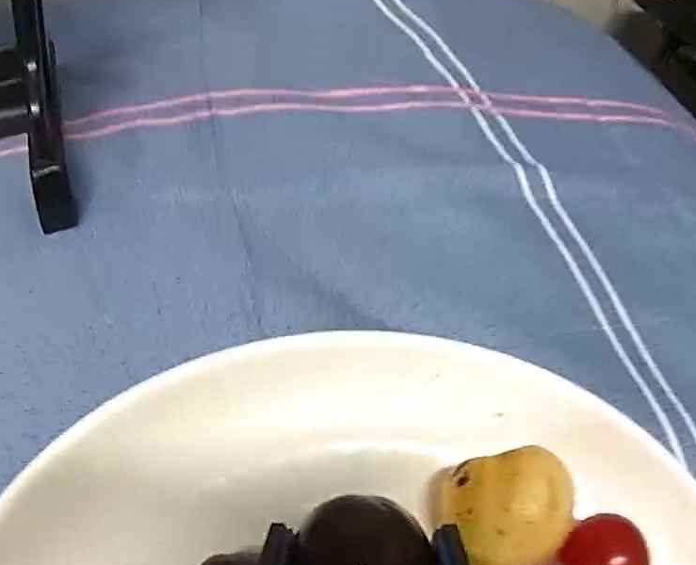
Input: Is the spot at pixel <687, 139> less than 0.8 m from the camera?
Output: Yes
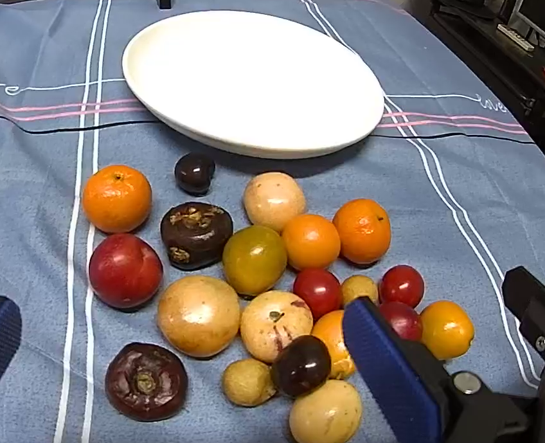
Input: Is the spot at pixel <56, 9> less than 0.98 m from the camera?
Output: Yes
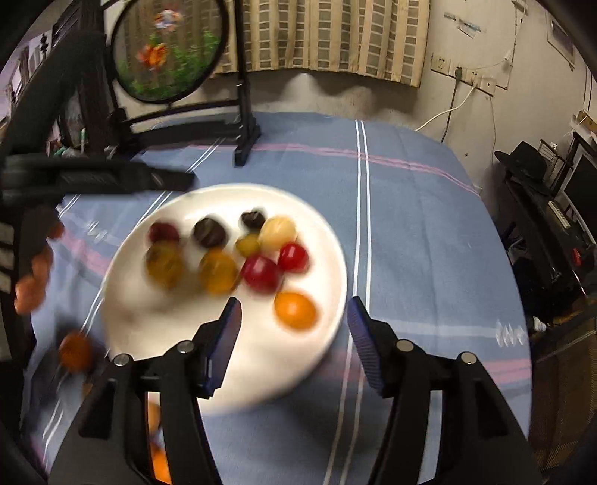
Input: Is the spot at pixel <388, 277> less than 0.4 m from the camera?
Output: Yes
